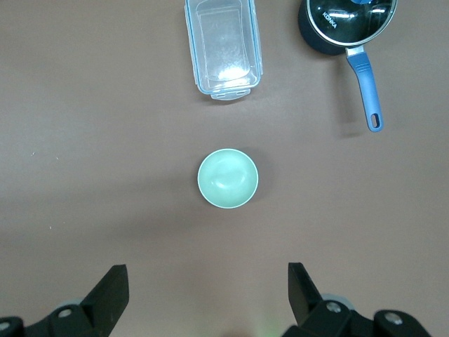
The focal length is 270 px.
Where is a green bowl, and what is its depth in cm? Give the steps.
Pixel: (228, 175)
Edges: (198, 178), (257, 178)
Size in pixels = 257 - 198 = 59 px
Real size ≈ 13.9 cm
Distance from the camera = focal length × real size / size in pixels = 270 × 13.9 / 59 = 63.6 cm
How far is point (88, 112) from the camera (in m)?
0.635
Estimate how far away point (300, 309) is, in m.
0.123
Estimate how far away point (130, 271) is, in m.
0.690
